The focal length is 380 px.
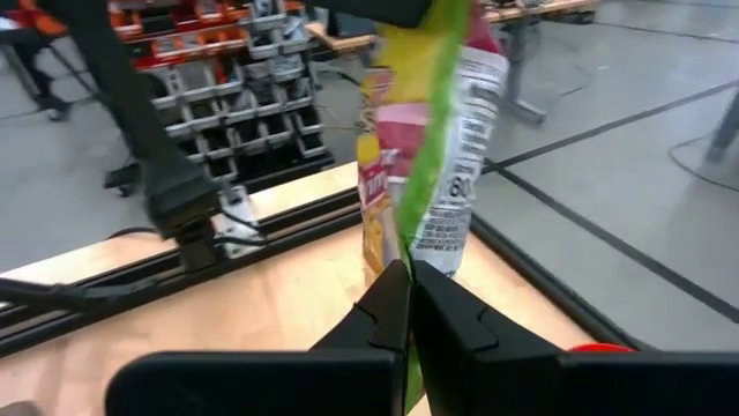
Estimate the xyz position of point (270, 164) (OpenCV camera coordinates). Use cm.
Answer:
(-58.8, -26.8, 217.6)

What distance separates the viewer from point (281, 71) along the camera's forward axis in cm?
196.3

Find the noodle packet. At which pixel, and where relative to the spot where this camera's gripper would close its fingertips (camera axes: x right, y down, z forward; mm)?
(433, 150), offset (7, -35, -4)

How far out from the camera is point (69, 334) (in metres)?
0.463

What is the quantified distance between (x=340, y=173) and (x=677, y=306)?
1465 millimetres

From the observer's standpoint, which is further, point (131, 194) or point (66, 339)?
point (131, 194)

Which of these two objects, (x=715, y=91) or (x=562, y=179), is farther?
(x=715, y=91)

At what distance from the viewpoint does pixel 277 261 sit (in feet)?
1.766

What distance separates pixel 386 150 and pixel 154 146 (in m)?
0.411

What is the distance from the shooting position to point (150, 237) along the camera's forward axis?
593 mm

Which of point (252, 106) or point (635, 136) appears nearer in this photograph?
point (252, 106)

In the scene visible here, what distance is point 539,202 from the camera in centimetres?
198.7

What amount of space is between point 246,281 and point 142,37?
175.8cm

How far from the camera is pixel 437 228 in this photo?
110mm

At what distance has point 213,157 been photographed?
2036 mm

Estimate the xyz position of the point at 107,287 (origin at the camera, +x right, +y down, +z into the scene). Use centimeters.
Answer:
(-34.1, 9.9, 47.8)

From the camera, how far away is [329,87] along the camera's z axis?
3.577m

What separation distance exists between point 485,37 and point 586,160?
2564 millimetres
